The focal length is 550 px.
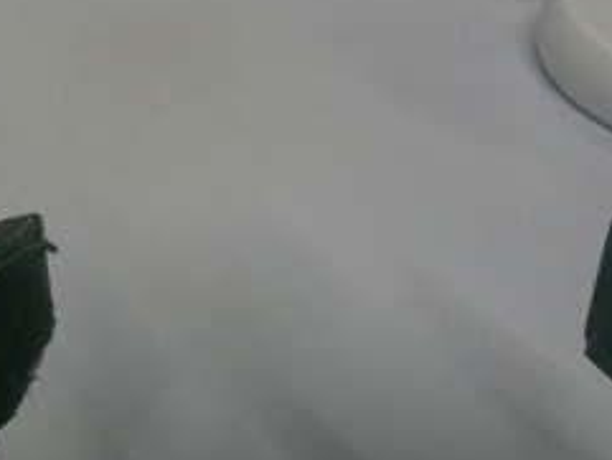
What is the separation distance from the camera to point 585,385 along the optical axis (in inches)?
6.03

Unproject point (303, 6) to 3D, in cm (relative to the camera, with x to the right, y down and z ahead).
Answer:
(-0.1, -11.0, 26.7)

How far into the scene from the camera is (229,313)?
0.499 ft

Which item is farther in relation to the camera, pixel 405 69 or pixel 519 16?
pixel 519 16

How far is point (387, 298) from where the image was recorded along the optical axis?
16.2 centimetres

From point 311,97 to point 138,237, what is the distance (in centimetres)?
9.4

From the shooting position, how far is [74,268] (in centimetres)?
15.5

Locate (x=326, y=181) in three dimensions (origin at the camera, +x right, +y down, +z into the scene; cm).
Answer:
(0.7, -1.7, 19.0)

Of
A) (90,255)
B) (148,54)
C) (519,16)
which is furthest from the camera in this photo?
(519,16)

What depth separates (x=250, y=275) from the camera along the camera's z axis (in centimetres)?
16.1

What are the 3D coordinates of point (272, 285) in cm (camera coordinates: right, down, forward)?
(-1.0, 1.6, 16.0)

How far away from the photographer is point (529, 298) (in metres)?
0.169

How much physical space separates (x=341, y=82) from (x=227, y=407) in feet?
0.472

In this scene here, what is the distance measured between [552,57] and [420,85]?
58 mm

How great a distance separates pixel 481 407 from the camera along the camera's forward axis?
145 mm

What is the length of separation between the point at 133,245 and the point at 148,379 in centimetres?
4.3

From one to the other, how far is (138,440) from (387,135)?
0.448 ft

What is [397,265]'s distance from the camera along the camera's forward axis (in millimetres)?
170

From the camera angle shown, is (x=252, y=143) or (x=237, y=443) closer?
(x=237, y=443)

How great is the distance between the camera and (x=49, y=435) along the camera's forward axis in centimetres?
12.5

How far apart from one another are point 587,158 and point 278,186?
0.120m

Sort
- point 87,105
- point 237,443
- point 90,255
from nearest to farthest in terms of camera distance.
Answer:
1. point 237,443
2. point 90,255
3. point 87,105

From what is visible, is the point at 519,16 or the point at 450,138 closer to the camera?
the point at 450,138
